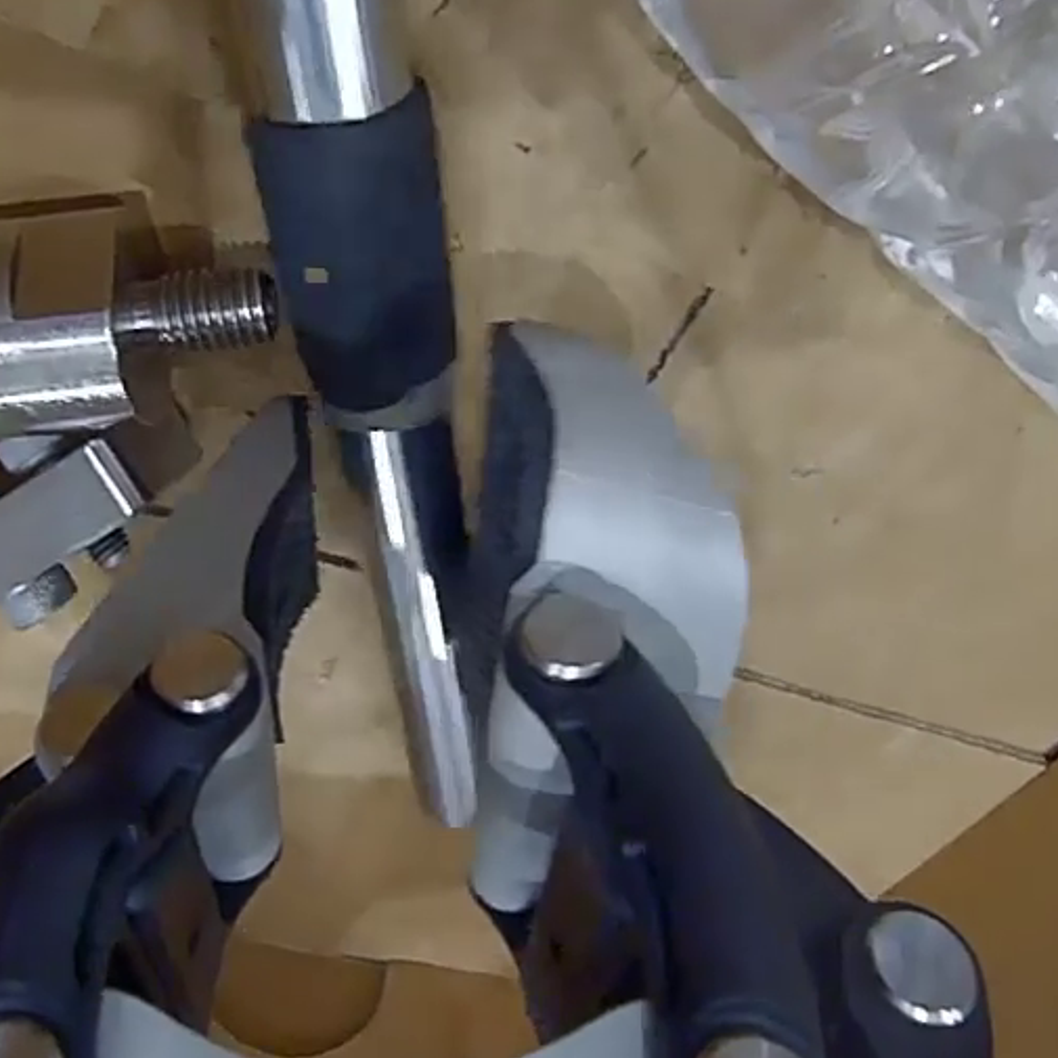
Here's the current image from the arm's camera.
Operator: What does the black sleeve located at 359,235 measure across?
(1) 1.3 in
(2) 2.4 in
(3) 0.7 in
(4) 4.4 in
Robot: 3
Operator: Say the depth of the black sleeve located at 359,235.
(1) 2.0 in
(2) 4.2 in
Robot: 2
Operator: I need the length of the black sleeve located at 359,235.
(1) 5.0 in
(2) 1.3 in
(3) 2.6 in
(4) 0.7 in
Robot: 2
